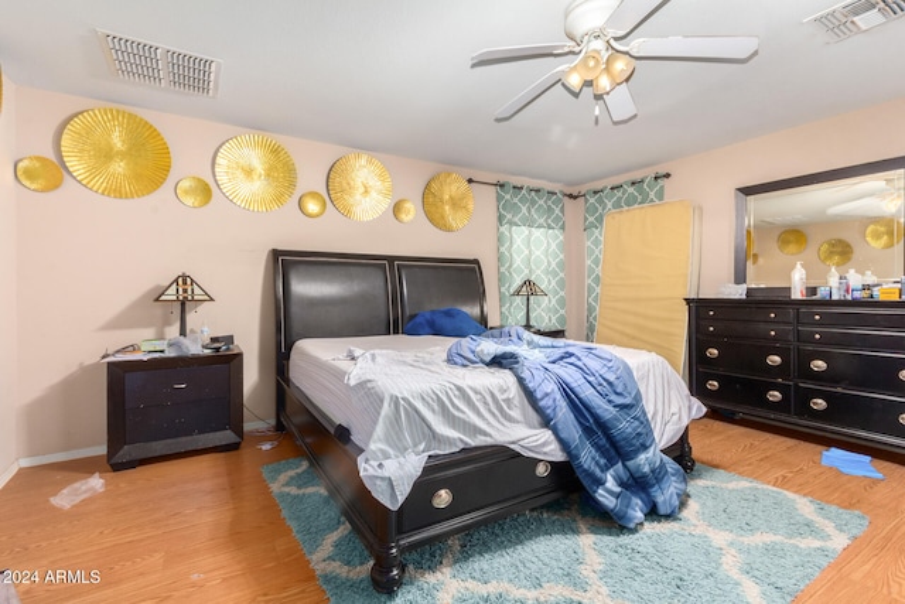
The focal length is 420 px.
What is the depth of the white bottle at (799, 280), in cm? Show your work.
Edges: (798, 261), (798, 299)
Physical size ≈ 29.4 cm
Size in the image = 299 - 261 = 38 px
Depth = focal length × physical size / size in the image = 420 × 29.4 / 38 = 324.9 cm
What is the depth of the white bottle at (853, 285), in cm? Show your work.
Edges: (852, 268), (857, 299)
Physical size ≈ 22.1 cm
Size in the image = √((857 - 852)² + (299 - 268)²) = 31 px
Depth = focal length × physical size / size in the image = 420 × 22.1 / 31 = 299.4 cm
